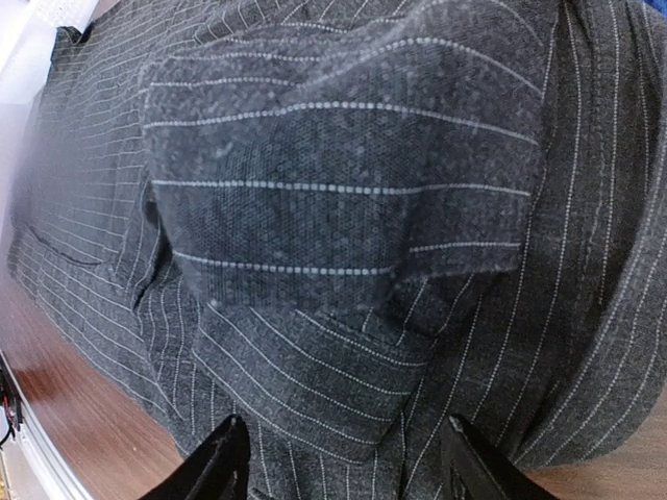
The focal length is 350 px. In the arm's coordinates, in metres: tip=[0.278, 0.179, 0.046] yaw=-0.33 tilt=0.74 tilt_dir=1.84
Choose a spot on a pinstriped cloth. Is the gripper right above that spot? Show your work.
Pinstriped cloth: pixel (411, 179)
Going straight down, the gripper lands at: (358, 427)
Error right in the picture ≈ 0.030 m
Error up in the picture ≈ 0.062 m
Picture right, in the arm's axes = (cos(yaw), sin(yaw)) = (cos(-0.33), sin(-0.33)) = (0.946, -0.324)
Picture up, in the arm's axes = (-sin(yaw), cos(yaw)) = (0.324, 0.946)
Move = error right · picture right + error up · picture up = 0.030 · (0.946, -0.324) + 0.062 · (0.324, 0.946) = (0.048, 0.049) m
Target = tip + move = (0.278, 0.179) + (0.048, 0.049) = (0.326, 0.228) m
Length of the move = √(0.048² + 0.049²) = 0.069 m
Lined up (within 0.02 m)? 0.069 ≥ 0.02, so no
